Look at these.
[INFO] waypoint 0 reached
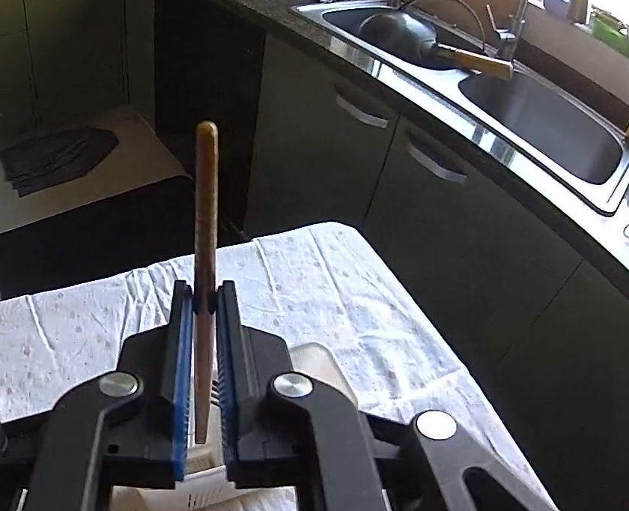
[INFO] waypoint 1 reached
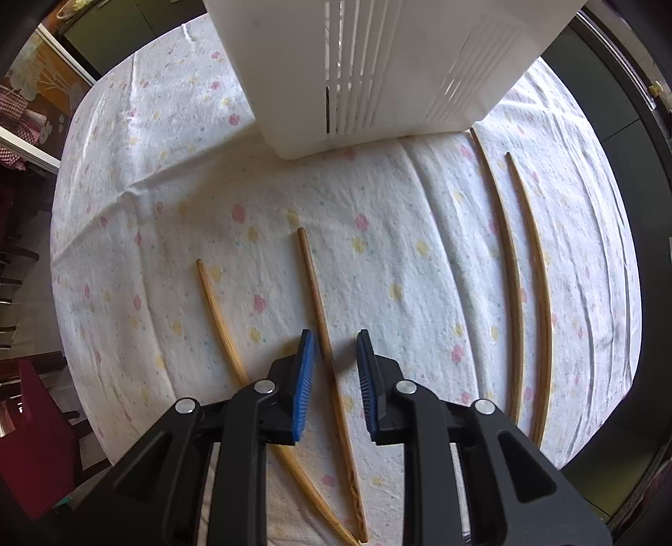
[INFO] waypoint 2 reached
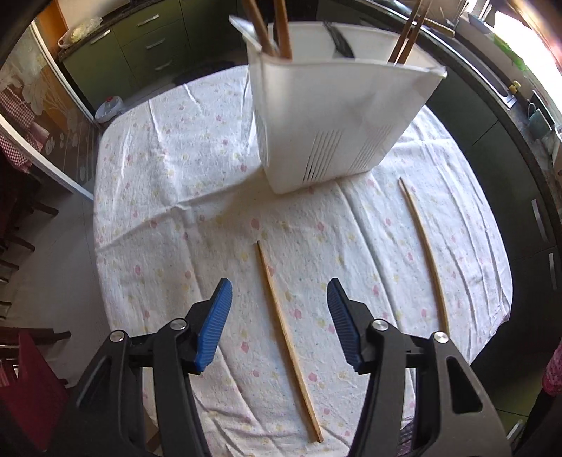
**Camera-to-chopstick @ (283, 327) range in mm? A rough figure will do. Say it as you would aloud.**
One hundred eighty-nine millimetres.

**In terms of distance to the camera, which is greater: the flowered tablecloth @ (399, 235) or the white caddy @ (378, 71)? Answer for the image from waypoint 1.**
The flowered tablecloth.

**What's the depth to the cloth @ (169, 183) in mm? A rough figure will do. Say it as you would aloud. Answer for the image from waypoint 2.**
Two hundred thirty-one millimetres.

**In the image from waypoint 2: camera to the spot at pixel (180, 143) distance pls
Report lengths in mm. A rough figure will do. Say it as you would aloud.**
Two hundred fifty millimetres.

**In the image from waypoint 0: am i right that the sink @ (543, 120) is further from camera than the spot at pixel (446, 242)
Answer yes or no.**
Yes.

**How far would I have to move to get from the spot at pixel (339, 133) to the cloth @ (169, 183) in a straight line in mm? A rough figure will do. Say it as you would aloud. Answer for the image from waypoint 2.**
One hundred ninety-seven millimetres.

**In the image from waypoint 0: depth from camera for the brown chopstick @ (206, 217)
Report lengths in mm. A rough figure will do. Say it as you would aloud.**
One hundred twenty-seven millimetres.

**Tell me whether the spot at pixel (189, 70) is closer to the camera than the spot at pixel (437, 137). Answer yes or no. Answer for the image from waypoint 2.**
No.

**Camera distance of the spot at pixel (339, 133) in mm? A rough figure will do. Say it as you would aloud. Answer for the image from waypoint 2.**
One hundred forty-seven millimetres.

